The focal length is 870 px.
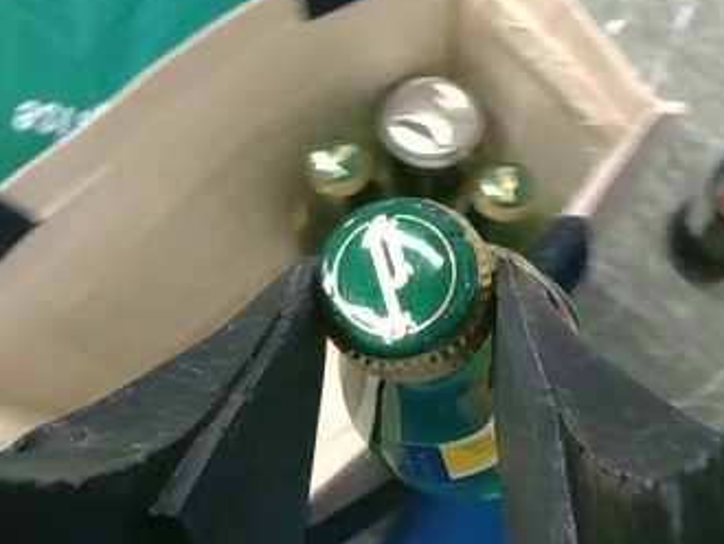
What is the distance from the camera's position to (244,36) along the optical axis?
38.3 centimetres

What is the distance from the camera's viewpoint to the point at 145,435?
80mm

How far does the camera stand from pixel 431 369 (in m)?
0.10

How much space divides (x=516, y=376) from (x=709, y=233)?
1.504 ft

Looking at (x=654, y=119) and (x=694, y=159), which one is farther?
(x=694, y=159)

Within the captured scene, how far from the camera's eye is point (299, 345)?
0.391 ft

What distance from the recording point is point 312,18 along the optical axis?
1.295ft

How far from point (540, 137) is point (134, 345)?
0.898ft

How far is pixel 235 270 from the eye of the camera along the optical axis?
0.57 meters

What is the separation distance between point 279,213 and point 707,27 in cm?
37.0

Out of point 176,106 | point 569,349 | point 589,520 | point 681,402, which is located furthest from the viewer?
point 681,402

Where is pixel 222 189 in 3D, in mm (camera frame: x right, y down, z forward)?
(-76, -46, 480)

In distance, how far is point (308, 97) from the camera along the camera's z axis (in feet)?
1.52

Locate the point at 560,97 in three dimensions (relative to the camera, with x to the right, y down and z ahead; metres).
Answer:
(0.096, -0.084, 0.406)

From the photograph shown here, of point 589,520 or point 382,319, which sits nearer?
point 589,520

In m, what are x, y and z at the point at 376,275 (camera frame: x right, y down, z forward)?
(0.002, 0.000, 0.135)

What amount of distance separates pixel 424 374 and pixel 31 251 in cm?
32.1

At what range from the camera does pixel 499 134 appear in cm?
50.9

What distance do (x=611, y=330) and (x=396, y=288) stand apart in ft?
1.57

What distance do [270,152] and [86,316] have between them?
0.425 feet

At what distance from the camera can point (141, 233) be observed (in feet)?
1.46

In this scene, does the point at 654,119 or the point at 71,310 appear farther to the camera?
the point at 71,310

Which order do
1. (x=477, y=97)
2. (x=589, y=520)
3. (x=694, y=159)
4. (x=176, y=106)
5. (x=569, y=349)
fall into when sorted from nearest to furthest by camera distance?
(x=589, y=520)
(x=569, y=349)
(x=176, y=106)
(x=477, y=97)
(x=694, y=159)
